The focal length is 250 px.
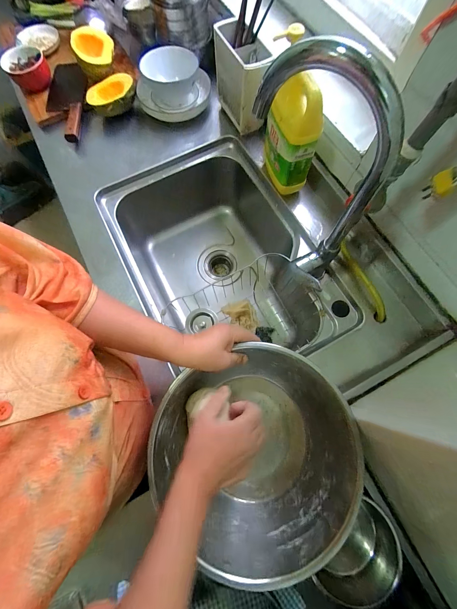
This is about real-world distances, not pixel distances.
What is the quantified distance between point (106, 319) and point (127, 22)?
1020mm

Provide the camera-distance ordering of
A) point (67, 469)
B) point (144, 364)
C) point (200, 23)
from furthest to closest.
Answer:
point (200, 23)
point (144, 364)
point (67, 469)

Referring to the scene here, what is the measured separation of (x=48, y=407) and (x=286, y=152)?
0.58m

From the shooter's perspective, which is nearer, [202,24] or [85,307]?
[85,307]

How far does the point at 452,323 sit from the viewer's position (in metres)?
0.48

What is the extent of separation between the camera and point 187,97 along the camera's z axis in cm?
69.1

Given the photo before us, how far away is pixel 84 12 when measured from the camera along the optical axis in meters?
0.73

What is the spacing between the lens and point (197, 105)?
2.367 ft

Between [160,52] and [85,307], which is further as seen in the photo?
[160,52]

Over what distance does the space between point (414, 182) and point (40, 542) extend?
2.046 feet

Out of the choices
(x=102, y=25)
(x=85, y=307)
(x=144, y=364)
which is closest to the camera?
(x=85, y=307)

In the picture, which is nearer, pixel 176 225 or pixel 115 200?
pixel 115 200

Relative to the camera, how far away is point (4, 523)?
0.525 feet

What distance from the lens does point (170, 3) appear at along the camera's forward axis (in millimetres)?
613

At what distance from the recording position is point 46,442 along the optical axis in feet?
0.67

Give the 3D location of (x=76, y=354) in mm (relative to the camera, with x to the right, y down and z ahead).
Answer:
(-158, 52, 259)

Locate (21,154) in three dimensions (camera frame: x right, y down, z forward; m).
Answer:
(-1.212, -0.878, 1.455)

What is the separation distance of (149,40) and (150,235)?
0.58 m

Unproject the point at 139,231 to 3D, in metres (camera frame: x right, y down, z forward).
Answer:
(-0.310, -0.255, 0.867)

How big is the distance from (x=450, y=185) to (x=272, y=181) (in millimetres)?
378

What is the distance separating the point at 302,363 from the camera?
0.39m

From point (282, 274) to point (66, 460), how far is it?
57.8cm

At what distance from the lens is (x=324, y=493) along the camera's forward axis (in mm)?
383
